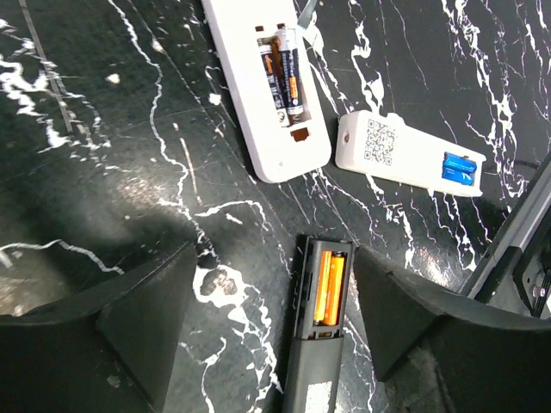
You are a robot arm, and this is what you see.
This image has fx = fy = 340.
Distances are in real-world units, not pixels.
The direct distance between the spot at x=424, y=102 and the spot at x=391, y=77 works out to 41 millimeters.
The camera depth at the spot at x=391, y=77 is 245 millimeters.
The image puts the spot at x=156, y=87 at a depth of 161 millimeters.
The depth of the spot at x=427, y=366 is 76 millimeters.
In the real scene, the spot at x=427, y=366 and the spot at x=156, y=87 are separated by 157 millimeters, point to point.
